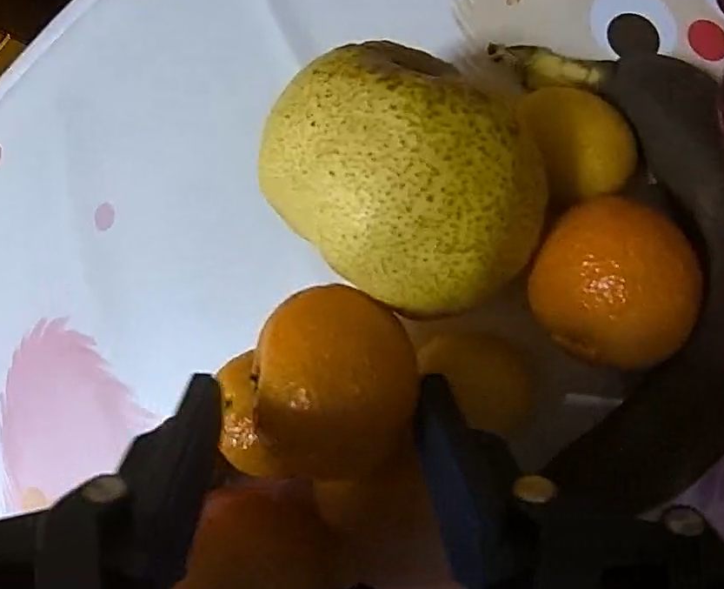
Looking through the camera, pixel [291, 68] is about 18.0 cm away.
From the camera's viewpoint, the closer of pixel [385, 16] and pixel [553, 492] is pixel [553, 492].
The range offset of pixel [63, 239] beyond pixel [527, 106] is 9.1 cm.
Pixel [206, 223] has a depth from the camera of 19.2 cm.
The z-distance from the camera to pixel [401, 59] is 10.8 cm.
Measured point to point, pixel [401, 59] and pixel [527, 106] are 4.2 cm apart.
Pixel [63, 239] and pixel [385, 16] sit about 17.5 cm from each other.
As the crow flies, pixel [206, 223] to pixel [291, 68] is 6.6 cm.
